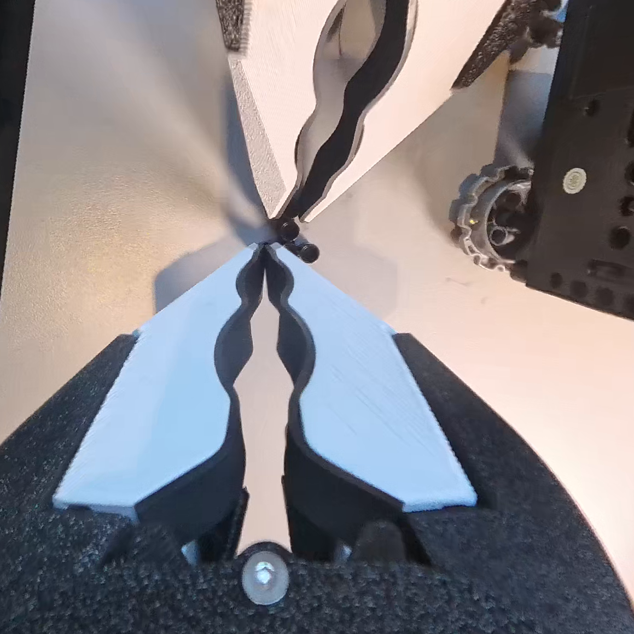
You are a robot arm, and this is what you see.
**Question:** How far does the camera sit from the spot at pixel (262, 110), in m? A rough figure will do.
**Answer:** around 0.11 m

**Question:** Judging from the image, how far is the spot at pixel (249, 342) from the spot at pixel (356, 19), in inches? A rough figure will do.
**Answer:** around 5 in

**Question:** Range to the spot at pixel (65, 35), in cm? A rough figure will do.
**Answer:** around 13 cm

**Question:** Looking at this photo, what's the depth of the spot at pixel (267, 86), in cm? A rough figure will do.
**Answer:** around 11 cm

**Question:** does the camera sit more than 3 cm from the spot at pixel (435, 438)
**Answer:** yep

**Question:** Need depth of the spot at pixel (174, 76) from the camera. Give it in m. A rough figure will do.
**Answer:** around 0.15 m

